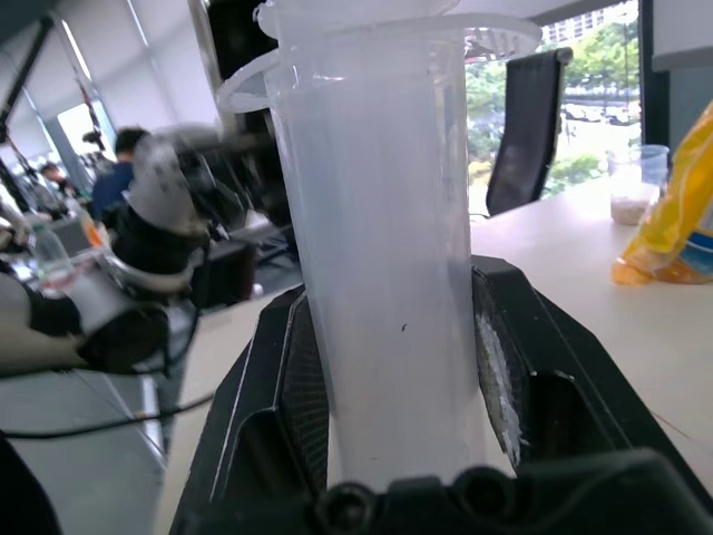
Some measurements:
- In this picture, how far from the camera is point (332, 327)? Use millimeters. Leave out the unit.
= 84
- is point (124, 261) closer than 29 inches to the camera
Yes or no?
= yes
